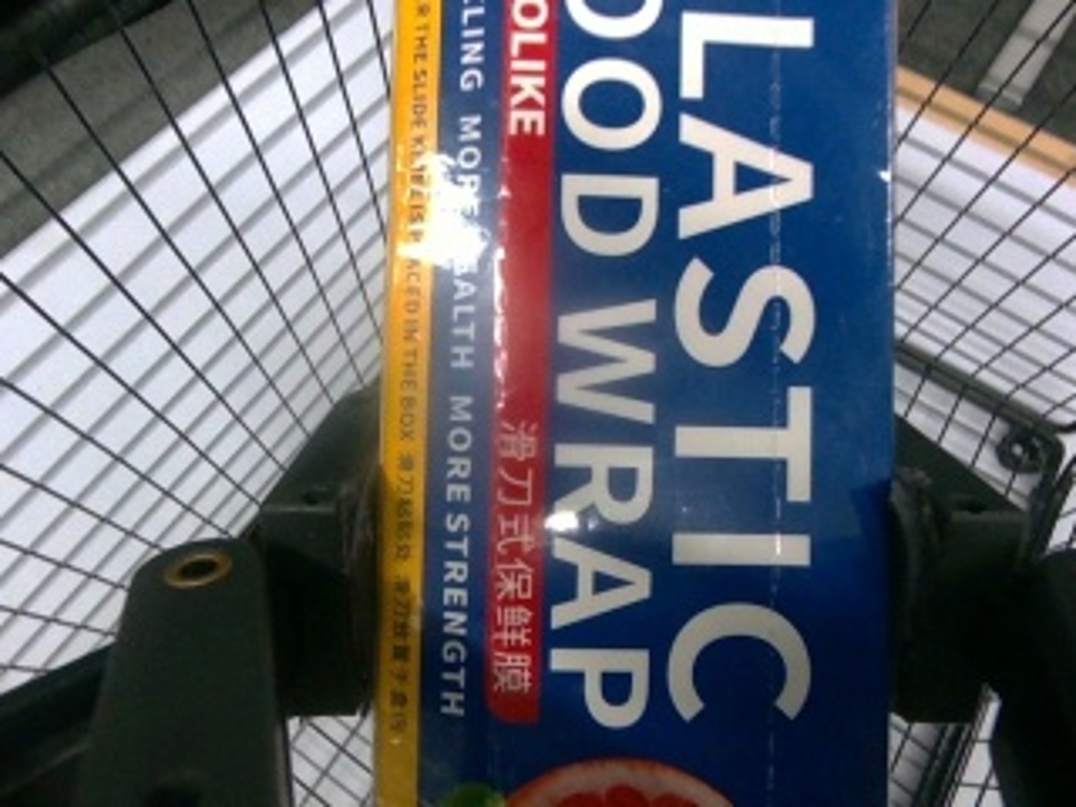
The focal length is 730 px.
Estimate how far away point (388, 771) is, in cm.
6.6
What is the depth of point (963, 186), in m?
0.28
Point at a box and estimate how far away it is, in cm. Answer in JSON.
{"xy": [637, 327], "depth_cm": 6.5}
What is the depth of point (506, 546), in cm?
6.5
